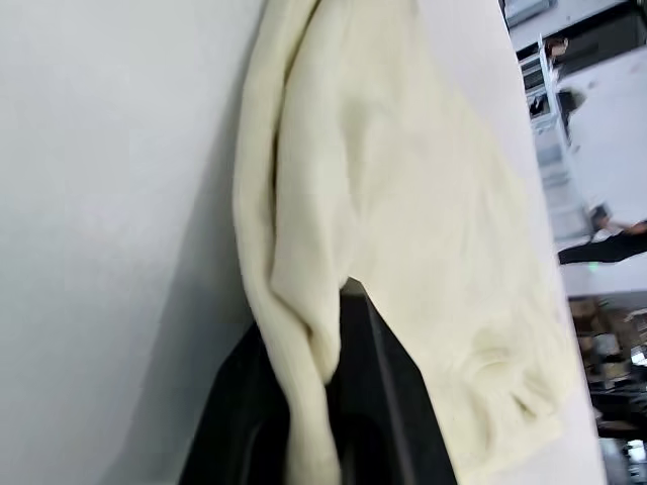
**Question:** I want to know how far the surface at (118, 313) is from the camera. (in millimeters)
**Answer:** 61

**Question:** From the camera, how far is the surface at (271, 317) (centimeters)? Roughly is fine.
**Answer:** 6

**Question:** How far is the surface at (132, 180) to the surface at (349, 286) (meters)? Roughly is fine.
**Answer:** 0.05

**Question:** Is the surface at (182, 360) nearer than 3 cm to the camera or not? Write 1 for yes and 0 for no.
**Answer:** 0

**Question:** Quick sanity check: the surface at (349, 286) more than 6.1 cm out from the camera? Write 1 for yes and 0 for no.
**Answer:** 1

